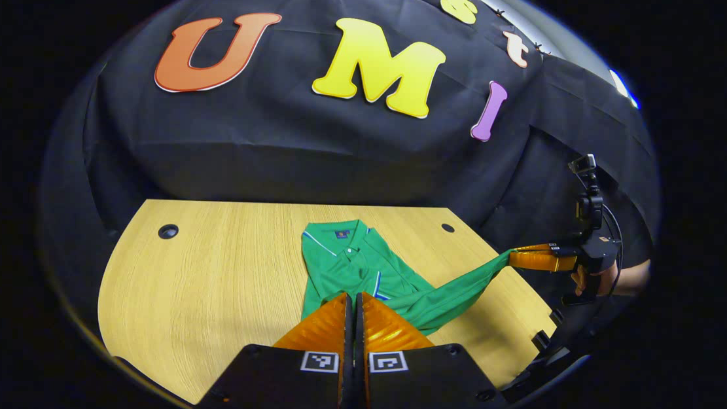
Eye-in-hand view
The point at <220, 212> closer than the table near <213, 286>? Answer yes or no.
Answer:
No
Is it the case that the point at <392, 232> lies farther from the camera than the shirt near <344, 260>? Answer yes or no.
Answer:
Yes
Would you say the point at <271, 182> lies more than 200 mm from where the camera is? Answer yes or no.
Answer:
Yes
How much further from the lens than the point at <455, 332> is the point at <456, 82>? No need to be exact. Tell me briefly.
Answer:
Roughly 224 mm farther from the camera.
